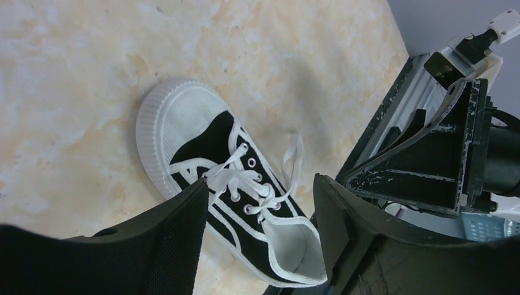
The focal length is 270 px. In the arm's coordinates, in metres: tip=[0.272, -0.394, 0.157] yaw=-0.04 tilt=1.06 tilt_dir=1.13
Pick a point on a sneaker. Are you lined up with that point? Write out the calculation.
Sneaker: at (195, 144)
Going straight down, the gripper lands at: (183, 174)
Error right in the image: about -0.005 m (measured in the arm's xy plane; from this camera angle, the point appears right of the landing spot)
Error up in the image: about 0.026 m
Image right, in the arm's axes = (cos(yaw), sin(yaw)) = (cos(-0.04), sin(-0.04)) = (0.999, -0.040)
Image up, in the arm's axes = (-sin(yaw), cos(yaw)) = (0.040, 0.999)
Move = error right * image right + error up * image up = -0.005 * (0.999, -0.040) + 0.026 * (0.040, 0.999) = (-0.004, 0.026) m
Goal = tip + move = (0.272, -0.394) + (-0.004, 0.026) = (0.268, -0.368) m
Length of the move = sqrt((-0.004)^2 + 0.026^2) = 0.026 m
Lined up (within 0.02 m)? 0.026 >= 0.02, so no
